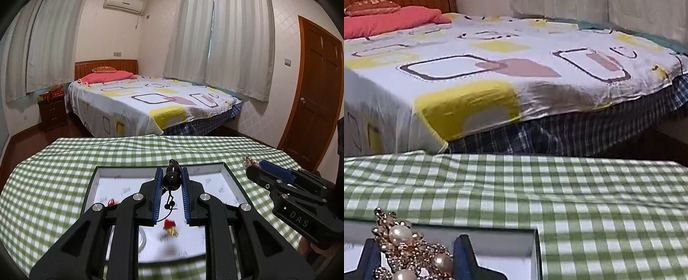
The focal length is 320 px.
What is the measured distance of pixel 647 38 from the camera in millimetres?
1526

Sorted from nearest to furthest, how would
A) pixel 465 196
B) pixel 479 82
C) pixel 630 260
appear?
pixel 630 260 → pixel 465 196 → pixel 479 82

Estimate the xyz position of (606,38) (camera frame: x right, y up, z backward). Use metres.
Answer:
(0.452, 0.472, -1.414)

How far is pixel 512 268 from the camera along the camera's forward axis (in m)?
0.295

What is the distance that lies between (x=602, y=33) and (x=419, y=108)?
1.347 m

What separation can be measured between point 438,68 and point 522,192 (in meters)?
0.453

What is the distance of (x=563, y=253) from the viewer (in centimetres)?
32.2

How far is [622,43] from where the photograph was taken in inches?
53.42

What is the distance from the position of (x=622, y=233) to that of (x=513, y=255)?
13.6 cm

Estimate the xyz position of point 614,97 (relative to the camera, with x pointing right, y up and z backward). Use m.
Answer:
(0.301, 0.126, -0.915)

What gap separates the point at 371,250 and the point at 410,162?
1.356 feet

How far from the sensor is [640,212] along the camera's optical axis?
382 millimetres

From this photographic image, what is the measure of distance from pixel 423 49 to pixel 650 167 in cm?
79.8

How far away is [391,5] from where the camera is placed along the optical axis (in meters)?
2.045

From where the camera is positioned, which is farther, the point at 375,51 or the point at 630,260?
the point at 375,51

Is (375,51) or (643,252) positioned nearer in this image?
(643,252)

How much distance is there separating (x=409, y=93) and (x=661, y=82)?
3.202 ft

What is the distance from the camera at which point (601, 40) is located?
137.9 centimetres

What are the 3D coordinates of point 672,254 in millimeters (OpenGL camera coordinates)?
(193, -121, -322)

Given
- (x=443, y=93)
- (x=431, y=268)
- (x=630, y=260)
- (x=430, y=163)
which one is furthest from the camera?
(x=443, y=93)

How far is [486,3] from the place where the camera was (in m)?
2.494

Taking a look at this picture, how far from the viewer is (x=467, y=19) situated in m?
2.465
